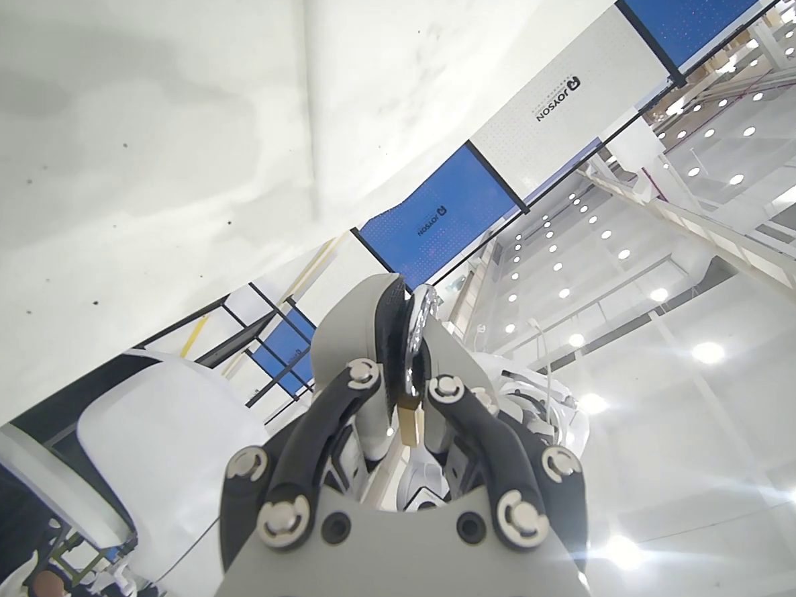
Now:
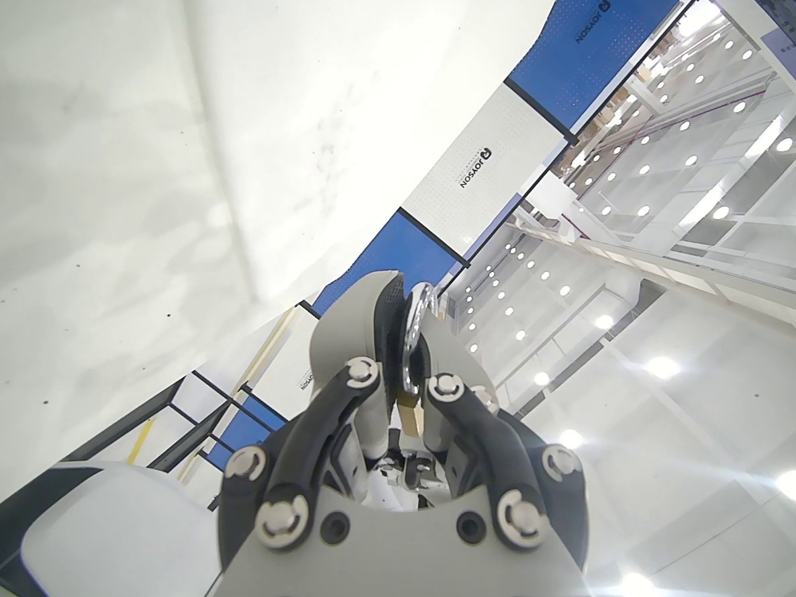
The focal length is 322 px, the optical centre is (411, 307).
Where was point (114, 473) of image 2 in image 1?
[167, 366]
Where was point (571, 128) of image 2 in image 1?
[679, 68]
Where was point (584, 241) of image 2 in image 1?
[660, 203]
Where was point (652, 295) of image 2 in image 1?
[721, 275]
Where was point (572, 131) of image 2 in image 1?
[681, 71]
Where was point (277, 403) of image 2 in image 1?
[316, 318]
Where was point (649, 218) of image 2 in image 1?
[740, 189]
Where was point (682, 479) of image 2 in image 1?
[697, 464]
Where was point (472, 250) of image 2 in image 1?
[534, 195]
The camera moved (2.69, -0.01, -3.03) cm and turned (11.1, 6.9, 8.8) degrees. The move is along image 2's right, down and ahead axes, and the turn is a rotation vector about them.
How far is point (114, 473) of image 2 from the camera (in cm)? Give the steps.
In image 1: (167, 366)
Lens distortion: too large to triangulate
Depth: about 40.1 cm
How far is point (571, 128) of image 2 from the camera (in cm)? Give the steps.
In image 1: (679, 68)
Lens distortion: too large to triangulate
Depth: about 275.8 cm
